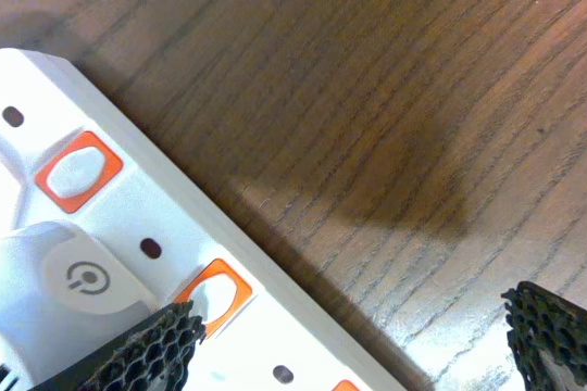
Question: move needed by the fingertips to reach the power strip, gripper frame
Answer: 69 mm to the left; 33 mm up; 22 mm forward

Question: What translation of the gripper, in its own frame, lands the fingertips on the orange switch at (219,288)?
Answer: 34 mm to the left; 2 mm up; 11 mm forward

